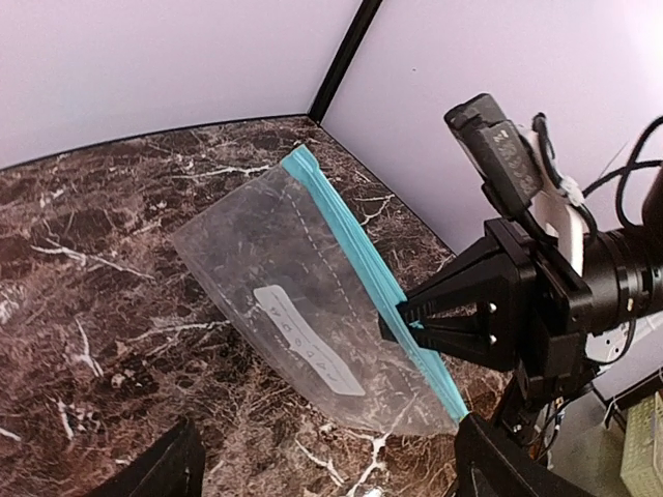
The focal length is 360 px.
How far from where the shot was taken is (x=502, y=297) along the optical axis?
153 millimetres

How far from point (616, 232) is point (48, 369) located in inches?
18.68

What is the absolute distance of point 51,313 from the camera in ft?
0.993

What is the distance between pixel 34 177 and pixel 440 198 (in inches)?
29.91

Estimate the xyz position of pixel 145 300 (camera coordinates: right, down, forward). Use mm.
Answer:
(-201, 58, 366)

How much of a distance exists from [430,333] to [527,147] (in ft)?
0.361

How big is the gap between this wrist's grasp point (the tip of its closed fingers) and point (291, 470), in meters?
0.277

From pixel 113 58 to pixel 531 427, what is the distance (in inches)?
34.33

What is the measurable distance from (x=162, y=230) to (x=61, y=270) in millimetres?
146

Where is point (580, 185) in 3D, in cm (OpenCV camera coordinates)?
(47.6, -11.8, 52.9)

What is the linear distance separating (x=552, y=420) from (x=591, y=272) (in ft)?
1.608

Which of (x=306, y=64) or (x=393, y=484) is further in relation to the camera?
(x=306, y=64)

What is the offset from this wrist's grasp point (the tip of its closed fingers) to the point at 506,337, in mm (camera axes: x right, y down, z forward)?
(90, -10, 68)

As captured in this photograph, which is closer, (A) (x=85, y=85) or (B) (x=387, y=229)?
(A) (x=85, y=85)

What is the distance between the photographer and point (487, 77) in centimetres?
58.5

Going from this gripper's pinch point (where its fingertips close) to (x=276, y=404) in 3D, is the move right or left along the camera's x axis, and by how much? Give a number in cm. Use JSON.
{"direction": "left", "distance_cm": 5.2}

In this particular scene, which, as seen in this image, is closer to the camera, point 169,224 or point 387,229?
point 169,224

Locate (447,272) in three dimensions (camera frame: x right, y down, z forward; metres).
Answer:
(0.067, 0.012, 0.182)

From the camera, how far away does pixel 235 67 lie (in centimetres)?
61.4

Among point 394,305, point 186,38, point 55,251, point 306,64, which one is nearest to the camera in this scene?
point 394,305

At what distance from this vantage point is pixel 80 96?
43.0cm

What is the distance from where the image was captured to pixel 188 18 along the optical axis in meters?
0.463

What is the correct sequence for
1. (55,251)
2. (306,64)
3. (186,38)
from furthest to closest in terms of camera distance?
(306,64)
(186,38)
(55,251)

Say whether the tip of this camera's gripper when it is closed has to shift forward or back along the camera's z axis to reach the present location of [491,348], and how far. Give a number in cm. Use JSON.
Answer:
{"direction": "forward", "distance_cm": 7.5}

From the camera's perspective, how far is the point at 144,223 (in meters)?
0.434

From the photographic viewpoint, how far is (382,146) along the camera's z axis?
0.800 meters

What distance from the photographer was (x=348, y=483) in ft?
1.049
